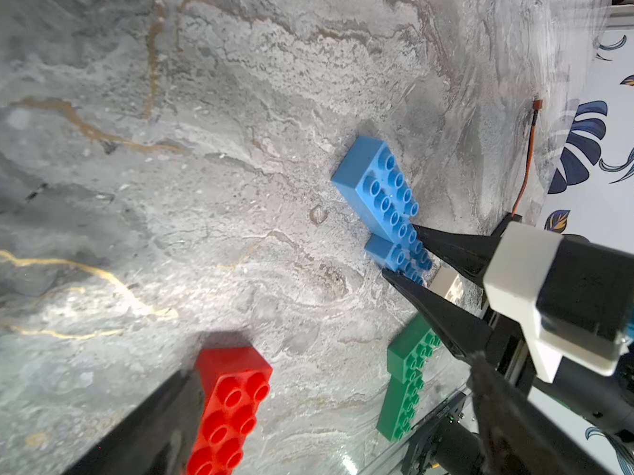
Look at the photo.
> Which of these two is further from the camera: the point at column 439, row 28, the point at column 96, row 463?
point at column 439, row 28
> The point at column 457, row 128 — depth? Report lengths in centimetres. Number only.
25.8
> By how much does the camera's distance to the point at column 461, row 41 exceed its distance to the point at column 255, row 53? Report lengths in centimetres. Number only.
9.7
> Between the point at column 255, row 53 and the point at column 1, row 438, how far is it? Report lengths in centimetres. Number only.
15.0
